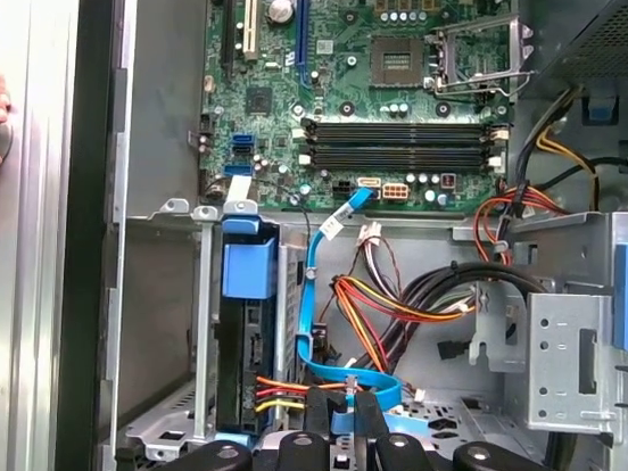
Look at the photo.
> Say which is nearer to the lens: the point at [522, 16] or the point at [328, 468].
The point at [328, 468] is closer to the camera.
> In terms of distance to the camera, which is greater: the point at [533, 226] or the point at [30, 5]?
The point at [30, 5] is more distant.
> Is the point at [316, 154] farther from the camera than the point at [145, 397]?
yes
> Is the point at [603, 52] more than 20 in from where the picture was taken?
no
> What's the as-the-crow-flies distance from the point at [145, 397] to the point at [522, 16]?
~15.0 in
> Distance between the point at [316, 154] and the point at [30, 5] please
12.3 in
